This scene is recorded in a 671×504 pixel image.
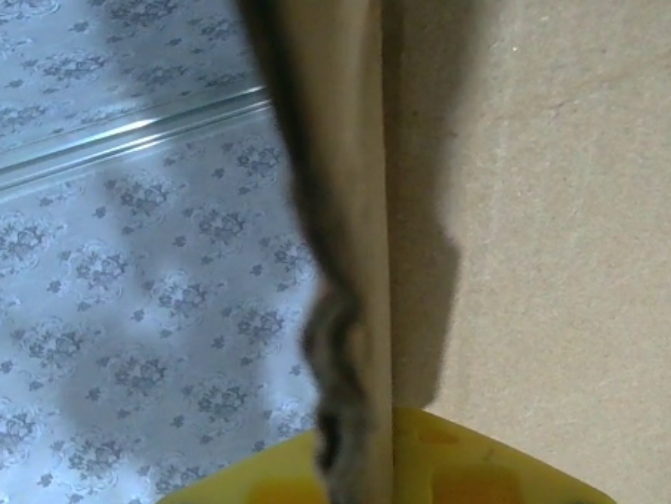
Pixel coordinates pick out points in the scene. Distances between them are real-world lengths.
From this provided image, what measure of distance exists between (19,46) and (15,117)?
11.9 centimetres

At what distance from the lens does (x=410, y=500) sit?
66 millimetres

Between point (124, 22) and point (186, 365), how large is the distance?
342 millimetres

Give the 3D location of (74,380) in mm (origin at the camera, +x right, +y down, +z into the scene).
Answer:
(-259, 128, 598)

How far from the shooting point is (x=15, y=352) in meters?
0.59

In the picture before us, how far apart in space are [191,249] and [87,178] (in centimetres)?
13.1

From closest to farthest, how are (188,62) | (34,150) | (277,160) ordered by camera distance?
(188,62) → (34,150) → (277,160)

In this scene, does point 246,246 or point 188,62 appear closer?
point 188,62

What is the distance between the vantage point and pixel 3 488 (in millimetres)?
576

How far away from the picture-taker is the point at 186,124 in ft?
2.09

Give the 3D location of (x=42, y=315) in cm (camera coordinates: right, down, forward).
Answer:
(-29.4, 6.3, 60.1)

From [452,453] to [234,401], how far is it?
573 mm

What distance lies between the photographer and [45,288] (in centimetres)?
60.4

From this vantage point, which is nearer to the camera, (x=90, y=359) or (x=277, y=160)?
(x=90, y=359)

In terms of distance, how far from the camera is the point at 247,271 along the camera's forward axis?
0.64m

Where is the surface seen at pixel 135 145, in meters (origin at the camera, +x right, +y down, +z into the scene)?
(-0.213, -0.114, 0.626)

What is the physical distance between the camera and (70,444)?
0.59m

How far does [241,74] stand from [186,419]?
0.36m

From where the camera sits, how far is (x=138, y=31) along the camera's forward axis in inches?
18.19

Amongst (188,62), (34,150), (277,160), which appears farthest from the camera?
(277,160)

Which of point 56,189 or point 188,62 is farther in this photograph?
point 56,189

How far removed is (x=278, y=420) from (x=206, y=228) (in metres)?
0.22

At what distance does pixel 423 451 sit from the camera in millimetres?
77
